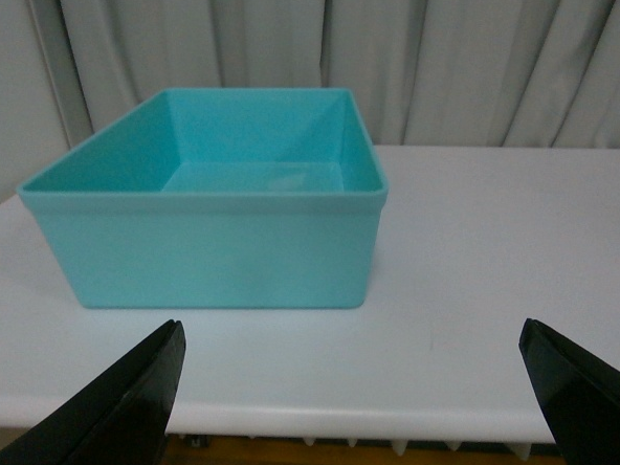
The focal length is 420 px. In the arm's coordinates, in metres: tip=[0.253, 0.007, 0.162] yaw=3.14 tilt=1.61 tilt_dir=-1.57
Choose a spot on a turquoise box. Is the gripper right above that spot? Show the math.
Turquoise box: at (220, 244)
Going straight down, the gripper lands: below the image
Gap right in the image ~ -0.069 m
Gap up in the image ~ 0.177 m
Image right, in the arm's axes = (cos(yaw), sin(yaw)) = (cos(3.14), sin(3.14)) = (-1.000, 0.002)
Image up, in the arm's axes = (-sin(yaw), cos(yaw)) = (-0.002, -1.000)
Move = gap right * image right + gap up * image up = -0.069 * (-1.000, 0.002) + 0.177 * (-0.002, -1.000) = (0.069, -0.177) m
Goal = tip + move = (0.253, 0.007) + (0.069, -0.177) = (0.322, -0.170) m
Length of the move = sqrt(0.069**2 + (-0.177)**2) = 0.190 m
Lined up (within 0.02 m)? 0.190 >= 0.02, so no
